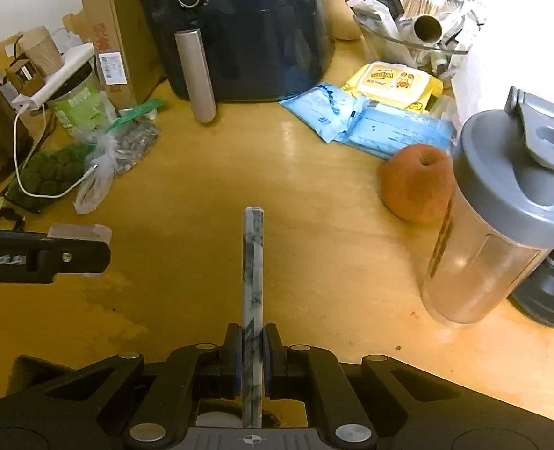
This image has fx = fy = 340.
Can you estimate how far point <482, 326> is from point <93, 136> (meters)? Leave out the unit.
0.572
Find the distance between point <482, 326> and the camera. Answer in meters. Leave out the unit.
0.272
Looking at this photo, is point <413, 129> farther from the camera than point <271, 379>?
yes
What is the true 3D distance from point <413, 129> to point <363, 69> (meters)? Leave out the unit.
0.154
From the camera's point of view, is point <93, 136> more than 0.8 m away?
no
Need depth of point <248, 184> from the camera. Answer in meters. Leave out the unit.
0.412
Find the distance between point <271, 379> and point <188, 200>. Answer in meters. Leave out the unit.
0.348
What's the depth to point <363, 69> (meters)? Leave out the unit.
0.471
